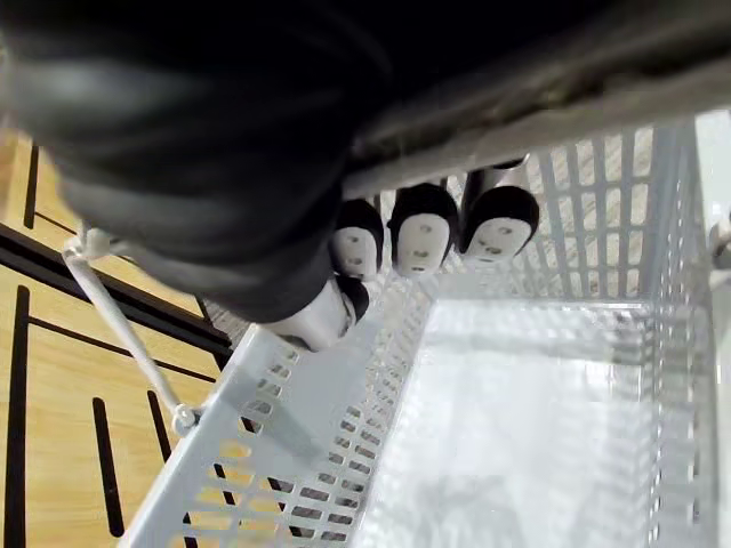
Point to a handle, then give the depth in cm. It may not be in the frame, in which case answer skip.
(x=594, y=115), 4.8 centimeters
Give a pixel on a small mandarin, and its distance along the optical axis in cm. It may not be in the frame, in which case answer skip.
skip
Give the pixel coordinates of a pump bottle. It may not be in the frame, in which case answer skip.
skip
